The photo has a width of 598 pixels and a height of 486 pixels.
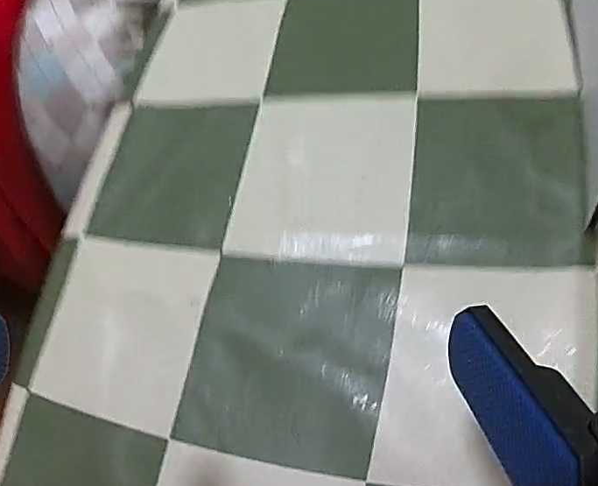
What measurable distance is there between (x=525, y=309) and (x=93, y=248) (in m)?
0.189

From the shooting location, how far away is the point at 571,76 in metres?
0.211

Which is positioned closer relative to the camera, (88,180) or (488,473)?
(488,473)

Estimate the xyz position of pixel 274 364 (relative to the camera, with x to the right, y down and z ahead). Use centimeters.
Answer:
(-0.8, 4.5, 19.7)

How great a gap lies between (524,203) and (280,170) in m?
0.105

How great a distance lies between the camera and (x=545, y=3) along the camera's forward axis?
0.231 m

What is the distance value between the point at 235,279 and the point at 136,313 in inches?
1.81

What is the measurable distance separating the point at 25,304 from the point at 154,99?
0.654 m

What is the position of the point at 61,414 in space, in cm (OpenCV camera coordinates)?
(-9.8, 7.8, 20.9)

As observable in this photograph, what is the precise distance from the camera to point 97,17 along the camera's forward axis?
32.1 cm

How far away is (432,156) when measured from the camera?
216 millimetres

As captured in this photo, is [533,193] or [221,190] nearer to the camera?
[533,193]

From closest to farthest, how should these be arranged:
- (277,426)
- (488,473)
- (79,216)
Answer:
(488,473) < (277,426) < (79,216)

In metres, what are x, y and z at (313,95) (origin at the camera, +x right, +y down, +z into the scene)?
(0.007, -0.068, 0.246)

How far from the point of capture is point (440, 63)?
0.234 m

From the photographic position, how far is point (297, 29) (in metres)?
0.268

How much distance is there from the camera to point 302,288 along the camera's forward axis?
0.680 ft

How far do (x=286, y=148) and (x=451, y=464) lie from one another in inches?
5.86

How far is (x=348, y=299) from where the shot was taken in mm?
201

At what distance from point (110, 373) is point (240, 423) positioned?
6.1 centimetres

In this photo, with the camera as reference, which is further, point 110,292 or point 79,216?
point 79,216

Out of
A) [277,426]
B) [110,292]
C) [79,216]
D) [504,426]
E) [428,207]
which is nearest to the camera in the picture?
[504,426]

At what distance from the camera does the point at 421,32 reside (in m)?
0.244
